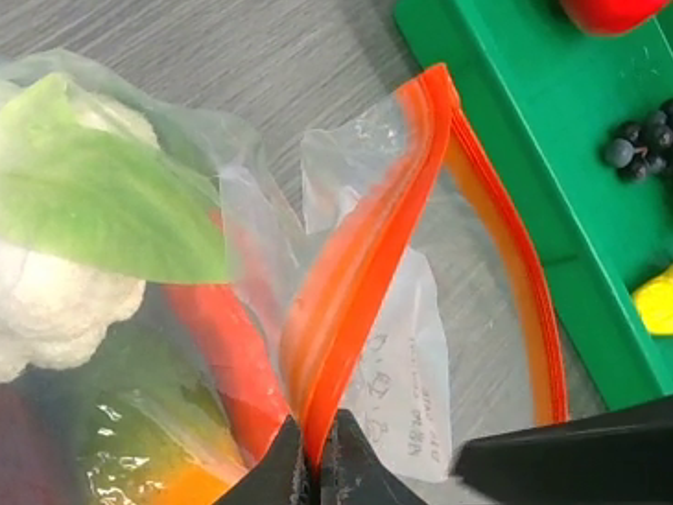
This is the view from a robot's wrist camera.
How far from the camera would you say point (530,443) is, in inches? I'd estimate 6.8 in.
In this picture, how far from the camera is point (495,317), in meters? Depth: 0.426 m.
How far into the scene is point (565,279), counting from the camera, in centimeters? 42.3 cm, roughly.
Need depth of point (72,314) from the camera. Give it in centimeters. I'd say 23.2 cm.
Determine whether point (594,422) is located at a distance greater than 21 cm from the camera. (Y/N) N
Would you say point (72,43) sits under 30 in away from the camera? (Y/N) Y
